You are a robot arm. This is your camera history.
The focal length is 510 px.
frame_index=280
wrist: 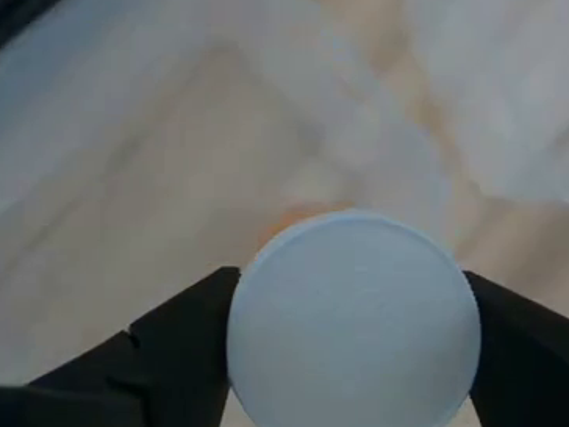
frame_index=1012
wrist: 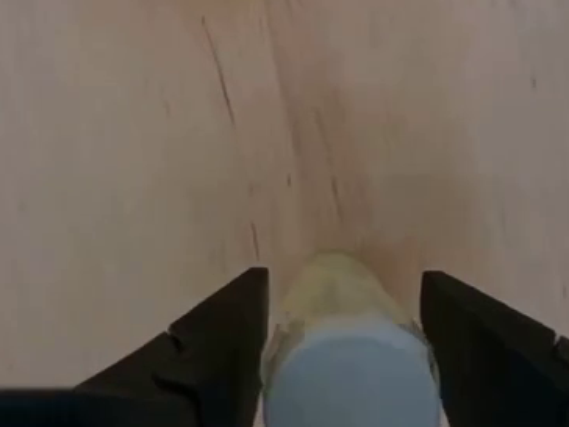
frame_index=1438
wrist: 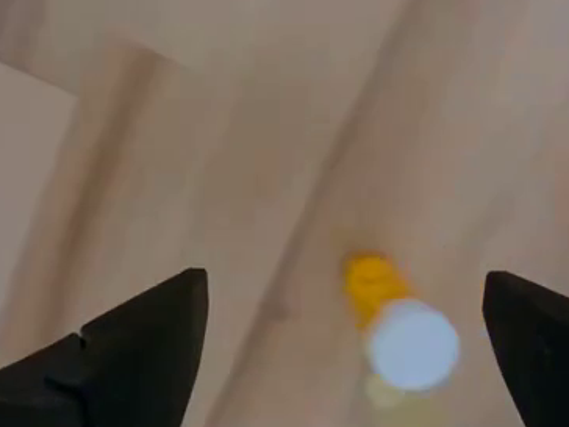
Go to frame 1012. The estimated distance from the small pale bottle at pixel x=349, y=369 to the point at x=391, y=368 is 0.6 cm.
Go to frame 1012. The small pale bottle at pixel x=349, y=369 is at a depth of 6.8 cm.
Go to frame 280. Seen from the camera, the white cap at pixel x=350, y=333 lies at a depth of 8.5 cm.
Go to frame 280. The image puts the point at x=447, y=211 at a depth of 25.1 cm.
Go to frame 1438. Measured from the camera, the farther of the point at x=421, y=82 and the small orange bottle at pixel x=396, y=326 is the point at x=421, y=82.
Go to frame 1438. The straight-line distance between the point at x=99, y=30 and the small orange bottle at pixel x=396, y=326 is 14.0 cm.
